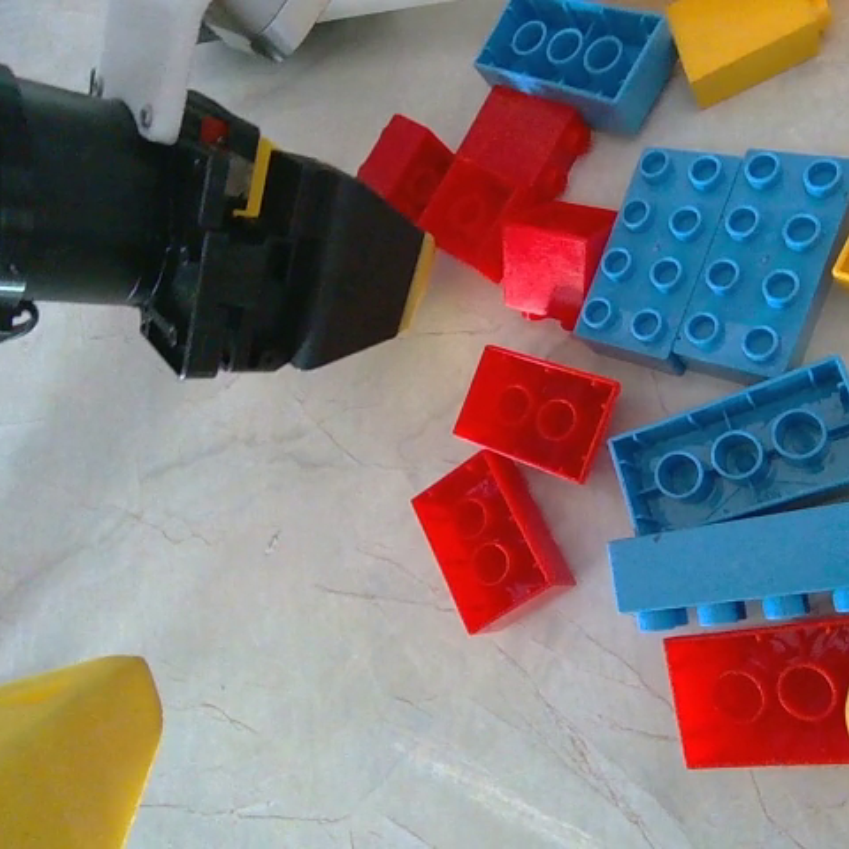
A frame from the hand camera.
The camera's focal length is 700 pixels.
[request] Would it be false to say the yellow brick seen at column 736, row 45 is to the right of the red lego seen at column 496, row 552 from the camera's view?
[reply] No.
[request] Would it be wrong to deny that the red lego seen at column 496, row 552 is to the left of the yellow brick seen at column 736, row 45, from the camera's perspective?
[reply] Yes.
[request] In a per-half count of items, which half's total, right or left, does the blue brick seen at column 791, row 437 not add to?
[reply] Left.
